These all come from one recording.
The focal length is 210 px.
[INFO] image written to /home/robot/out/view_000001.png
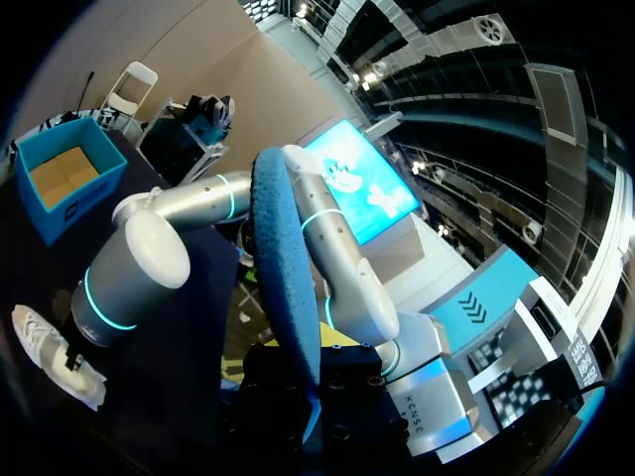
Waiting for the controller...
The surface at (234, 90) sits 1.66 meters from the camera.
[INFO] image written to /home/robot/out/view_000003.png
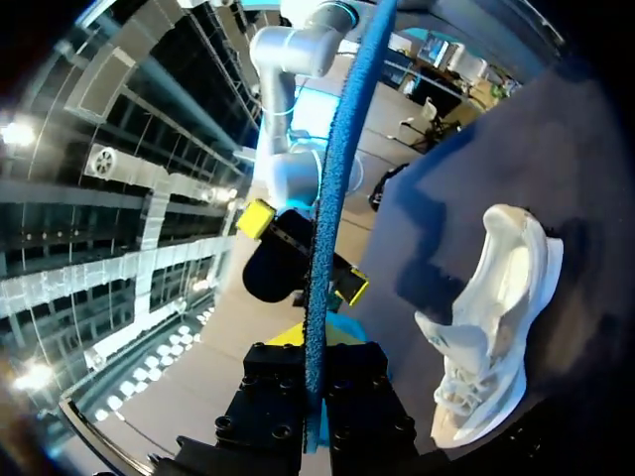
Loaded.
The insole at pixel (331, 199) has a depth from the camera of 0.06 meters.
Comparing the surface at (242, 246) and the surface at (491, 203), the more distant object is the surface at (242, 246).
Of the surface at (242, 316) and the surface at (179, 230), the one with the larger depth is the surface at (179, 230).
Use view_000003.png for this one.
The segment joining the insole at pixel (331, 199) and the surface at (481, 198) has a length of 0.41 meters.
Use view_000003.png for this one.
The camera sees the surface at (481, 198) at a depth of 0.30 meters.
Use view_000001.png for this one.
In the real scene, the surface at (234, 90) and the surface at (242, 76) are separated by 0.18 meters, point to point.
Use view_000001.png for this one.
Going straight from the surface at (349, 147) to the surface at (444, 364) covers 1.71 meters.
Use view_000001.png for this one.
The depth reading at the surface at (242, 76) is 1.60 meters.
